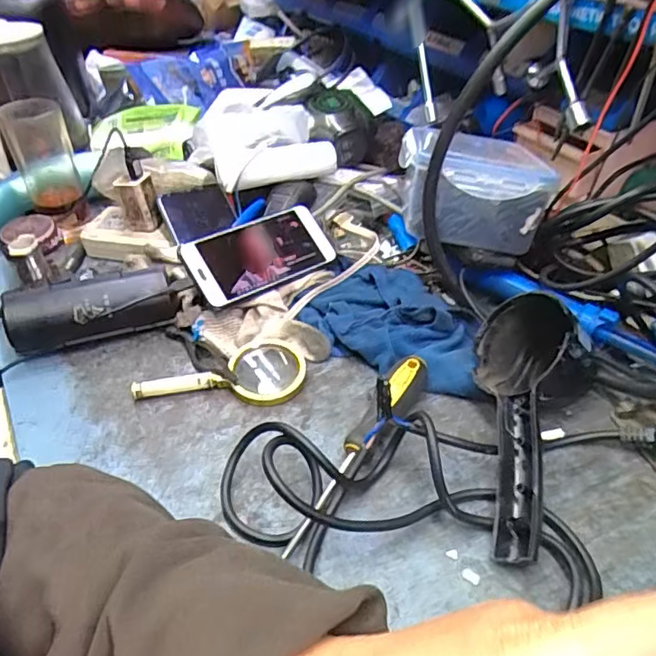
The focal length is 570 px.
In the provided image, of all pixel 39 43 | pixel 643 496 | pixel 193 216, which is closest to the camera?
pixel 643 496

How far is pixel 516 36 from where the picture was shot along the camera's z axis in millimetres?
430

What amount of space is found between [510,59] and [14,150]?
568mm

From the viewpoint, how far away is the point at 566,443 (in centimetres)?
45.2

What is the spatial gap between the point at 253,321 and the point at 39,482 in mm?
281

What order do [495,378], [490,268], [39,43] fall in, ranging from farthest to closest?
[39,43] > [490,268] > [495,378]

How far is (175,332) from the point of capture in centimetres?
56.2

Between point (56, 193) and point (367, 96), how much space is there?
475 mm

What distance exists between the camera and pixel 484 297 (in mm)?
563

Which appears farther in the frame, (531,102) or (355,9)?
(355,9)

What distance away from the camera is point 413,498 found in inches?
16.43

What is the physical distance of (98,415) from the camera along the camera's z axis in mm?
484

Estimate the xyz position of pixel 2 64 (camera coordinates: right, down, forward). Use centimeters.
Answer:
(-40.8, -33.0, 71.5)

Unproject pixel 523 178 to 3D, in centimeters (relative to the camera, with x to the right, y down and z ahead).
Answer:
(17.0, -12.9, 50.3)

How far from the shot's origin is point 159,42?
0.978 m

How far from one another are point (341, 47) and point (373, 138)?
23.4cm

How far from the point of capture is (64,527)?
27.0 cm

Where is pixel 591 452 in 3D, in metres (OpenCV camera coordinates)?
(0.206, 0.098, 0.445)

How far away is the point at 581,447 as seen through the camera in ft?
1.473

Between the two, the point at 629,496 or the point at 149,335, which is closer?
the point at 629,496

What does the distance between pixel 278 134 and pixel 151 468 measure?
428 millimetres

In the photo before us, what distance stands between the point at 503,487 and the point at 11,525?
311 mm

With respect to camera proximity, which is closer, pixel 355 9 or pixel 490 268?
pixel 490 268
